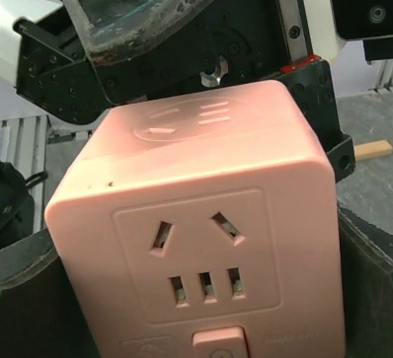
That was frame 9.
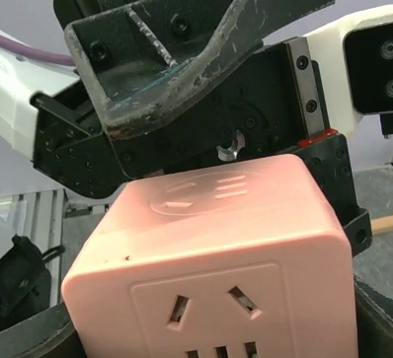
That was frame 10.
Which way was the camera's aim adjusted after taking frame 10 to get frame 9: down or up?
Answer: down
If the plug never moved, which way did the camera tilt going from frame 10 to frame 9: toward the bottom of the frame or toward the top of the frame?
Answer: toward the bottom of the frame
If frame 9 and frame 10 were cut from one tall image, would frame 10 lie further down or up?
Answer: up
